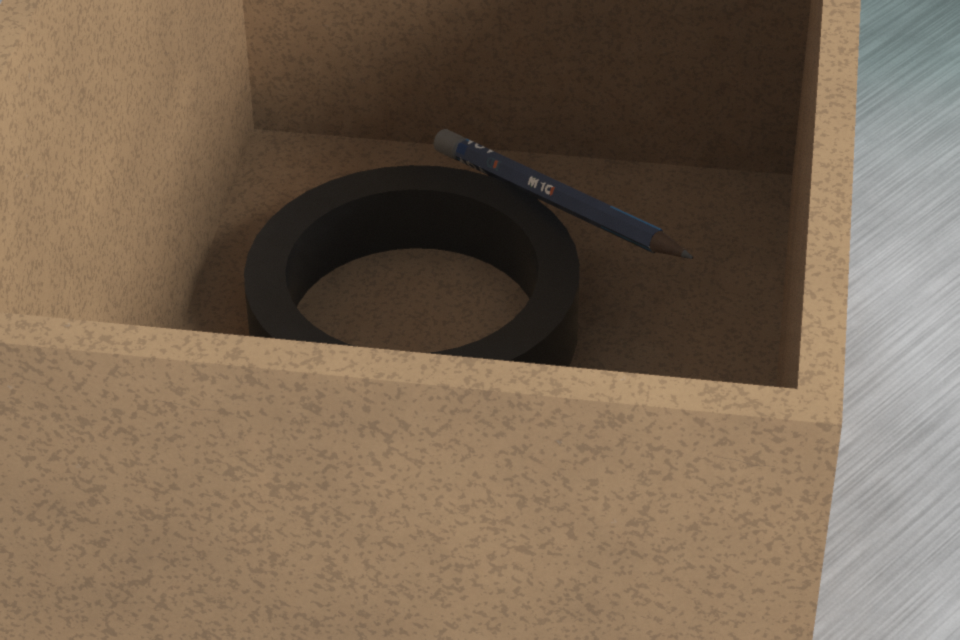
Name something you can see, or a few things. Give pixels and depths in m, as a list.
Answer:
- pencil (558, 194): 0.698 m

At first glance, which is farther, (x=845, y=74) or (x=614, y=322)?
(x=614, y=322)

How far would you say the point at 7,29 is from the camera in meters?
0.527

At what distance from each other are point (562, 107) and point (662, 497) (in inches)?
12.62

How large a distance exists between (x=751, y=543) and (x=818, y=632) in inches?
6.59

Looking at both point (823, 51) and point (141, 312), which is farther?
point (141, 312)

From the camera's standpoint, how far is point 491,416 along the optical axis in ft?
1.444

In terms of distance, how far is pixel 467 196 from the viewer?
0.709m

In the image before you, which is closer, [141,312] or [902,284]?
[141,312]

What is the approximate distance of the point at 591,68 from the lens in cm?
73.8

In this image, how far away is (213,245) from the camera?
73.0 cm

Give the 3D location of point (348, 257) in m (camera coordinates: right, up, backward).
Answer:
(-0.042, 0.020, -0.721)

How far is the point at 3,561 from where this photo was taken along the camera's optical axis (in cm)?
49.1

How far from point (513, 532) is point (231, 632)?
0.074m

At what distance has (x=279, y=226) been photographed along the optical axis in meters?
0.699

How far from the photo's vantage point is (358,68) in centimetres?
75.2

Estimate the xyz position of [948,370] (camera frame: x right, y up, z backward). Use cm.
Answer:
(14.2, -1.5, -68.8)

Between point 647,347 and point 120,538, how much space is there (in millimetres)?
250
